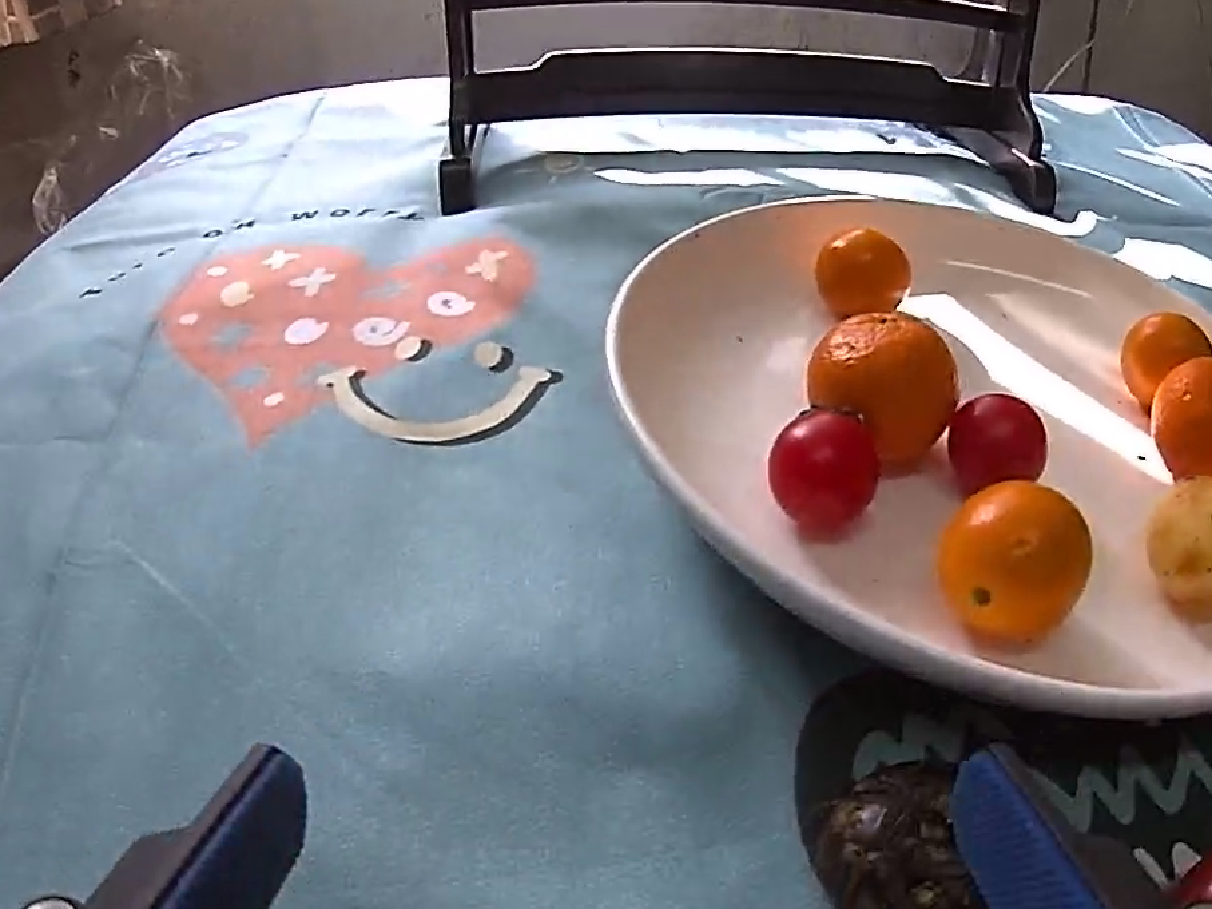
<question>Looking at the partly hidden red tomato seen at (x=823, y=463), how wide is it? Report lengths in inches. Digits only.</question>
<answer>1.2</answer>
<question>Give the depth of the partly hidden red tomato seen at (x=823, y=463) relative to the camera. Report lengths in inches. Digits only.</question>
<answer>8.0</answer>
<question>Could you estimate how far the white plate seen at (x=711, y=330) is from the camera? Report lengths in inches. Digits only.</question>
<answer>11.0</answer>
